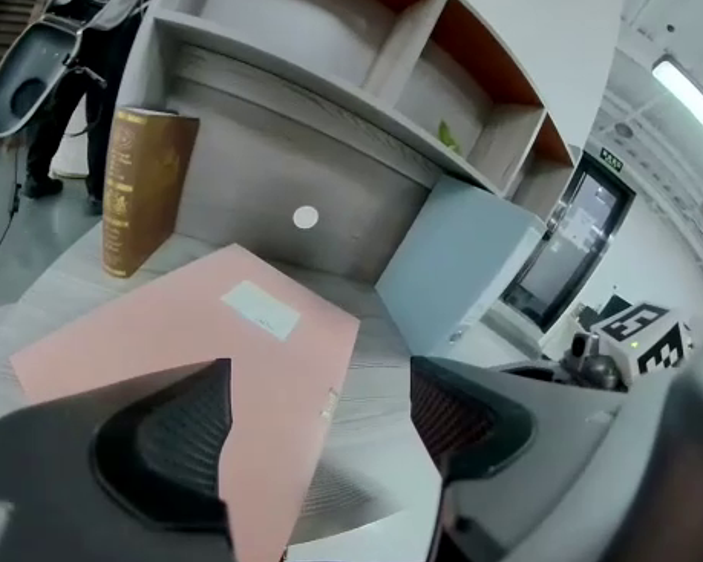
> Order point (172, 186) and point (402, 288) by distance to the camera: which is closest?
point (172, 186)
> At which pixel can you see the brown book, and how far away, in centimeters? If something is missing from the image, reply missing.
(144, 190), 20.4 centimeters
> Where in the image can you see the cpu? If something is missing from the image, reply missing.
missing
